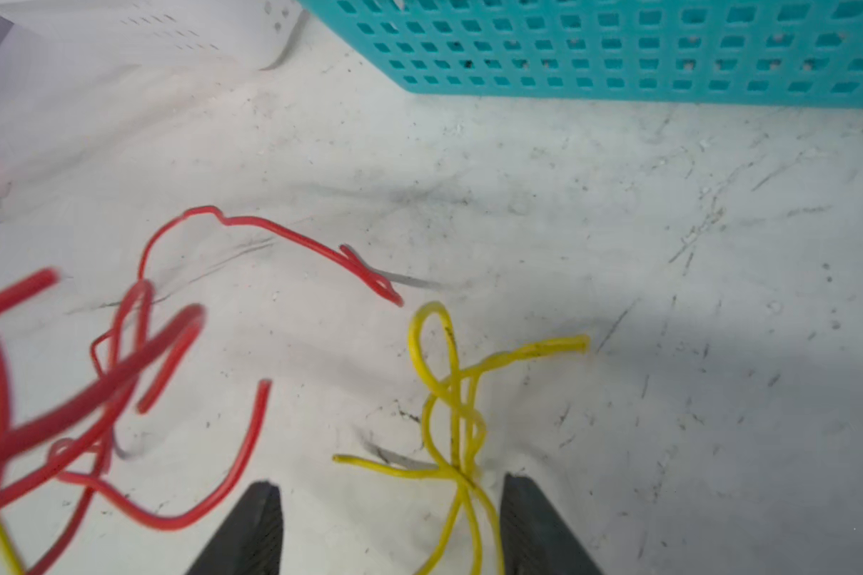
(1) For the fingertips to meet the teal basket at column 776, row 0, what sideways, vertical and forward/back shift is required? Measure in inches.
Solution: 3.8in to the right, 3.2in up, 2.5in forward.
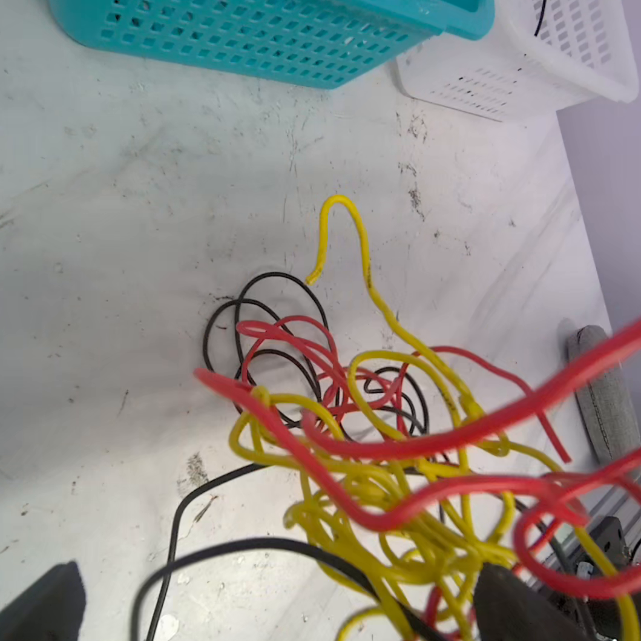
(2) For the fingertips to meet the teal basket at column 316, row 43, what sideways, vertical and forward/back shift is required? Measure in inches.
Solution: 0.9in to the right, 5.3in up, 9.0in forward.
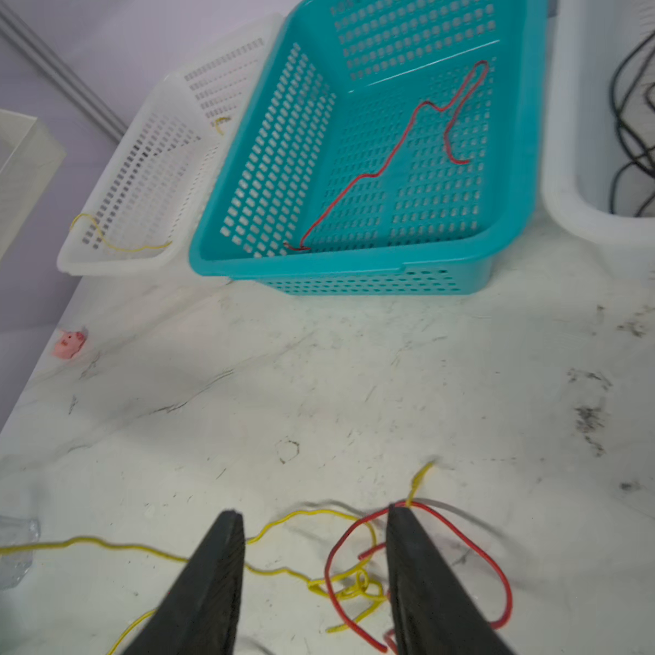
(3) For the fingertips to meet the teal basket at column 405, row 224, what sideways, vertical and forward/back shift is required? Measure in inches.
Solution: 3.7in to the right, 0.2in up, 11.2in forward.
